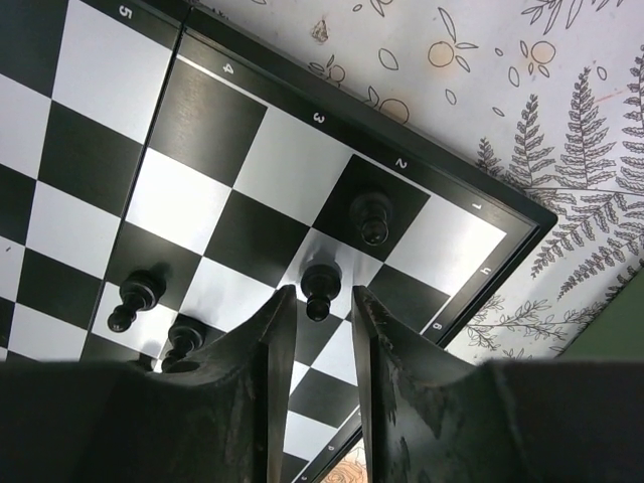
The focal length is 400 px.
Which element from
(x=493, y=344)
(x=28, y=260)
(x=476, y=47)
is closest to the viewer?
(x=476, y=47)

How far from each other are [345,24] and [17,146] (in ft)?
0.396

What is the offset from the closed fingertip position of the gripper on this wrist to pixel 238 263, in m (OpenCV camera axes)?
(-0.032, -0.013, 0.005)

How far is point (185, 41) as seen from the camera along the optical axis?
119mm

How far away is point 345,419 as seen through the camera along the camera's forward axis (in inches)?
7.70

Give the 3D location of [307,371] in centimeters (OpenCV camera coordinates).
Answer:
(-0.9, 5.8, 18.1)

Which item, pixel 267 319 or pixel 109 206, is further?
pixel 109 206

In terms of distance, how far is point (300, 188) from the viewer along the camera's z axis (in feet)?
0.457

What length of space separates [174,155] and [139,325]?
3.20 inches

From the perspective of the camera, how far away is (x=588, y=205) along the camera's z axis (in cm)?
15.5

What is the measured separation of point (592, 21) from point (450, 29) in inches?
1.77

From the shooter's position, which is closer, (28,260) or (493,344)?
(28,260)

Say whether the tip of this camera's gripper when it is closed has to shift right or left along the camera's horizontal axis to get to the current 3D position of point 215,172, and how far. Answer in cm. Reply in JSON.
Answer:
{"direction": "left", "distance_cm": 3.7}

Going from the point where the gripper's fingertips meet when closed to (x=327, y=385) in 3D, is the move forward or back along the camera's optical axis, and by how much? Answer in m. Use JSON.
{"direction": "forward", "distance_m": 0.036}

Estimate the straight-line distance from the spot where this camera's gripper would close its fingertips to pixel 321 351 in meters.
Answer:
0.037

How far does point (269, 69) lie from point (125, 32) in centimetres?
4.4

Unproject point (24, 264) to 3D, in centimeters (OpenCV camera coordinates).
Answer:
(-12.3, 0.8, 15.9)

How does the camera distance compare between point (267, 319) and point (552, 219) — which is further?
point (552, 219)

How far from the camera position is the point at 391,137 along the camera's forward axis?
0.426 ft

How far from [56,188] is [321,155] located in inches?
3.86

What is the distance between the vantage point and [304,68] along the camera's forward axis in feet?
0.403

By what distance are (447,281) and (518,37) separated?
0.088m

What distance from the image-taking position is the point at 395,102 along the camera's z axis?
0.458ft

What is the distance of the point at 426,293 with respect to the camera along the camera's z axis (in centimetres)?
15.8

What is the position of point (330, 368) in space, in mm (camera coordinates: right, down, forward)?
(2, 56, 179)

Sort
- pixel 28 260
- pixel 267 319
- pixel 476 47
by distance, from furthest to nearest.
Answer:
pixel 28 260 → pixel 476 47 → pixel 267 319

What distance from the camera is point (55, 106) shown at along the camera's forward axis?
129 millimetres
